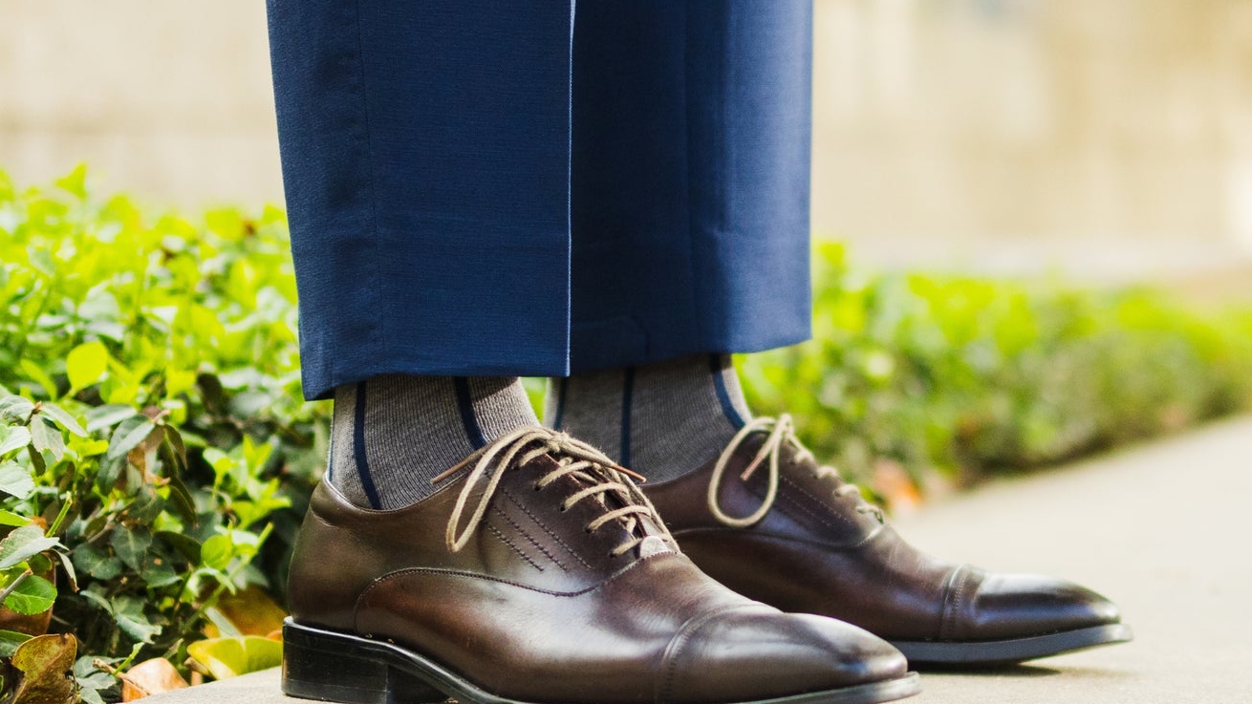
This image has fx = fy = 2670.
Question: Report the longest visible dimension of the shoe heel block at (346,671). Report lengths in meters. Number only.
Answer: 0.08

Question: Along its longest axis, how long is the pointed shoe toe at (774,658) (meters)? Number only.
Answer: 0.10

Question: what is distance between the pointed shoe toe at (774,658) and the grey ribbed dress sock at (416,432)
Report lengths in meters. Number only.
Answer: 0.21

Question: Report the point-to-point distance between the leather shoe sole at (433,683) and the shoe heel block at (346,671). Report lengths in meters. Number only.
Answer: 0.05

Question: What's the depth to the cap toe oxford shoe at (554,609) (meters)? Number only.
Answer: 1.18

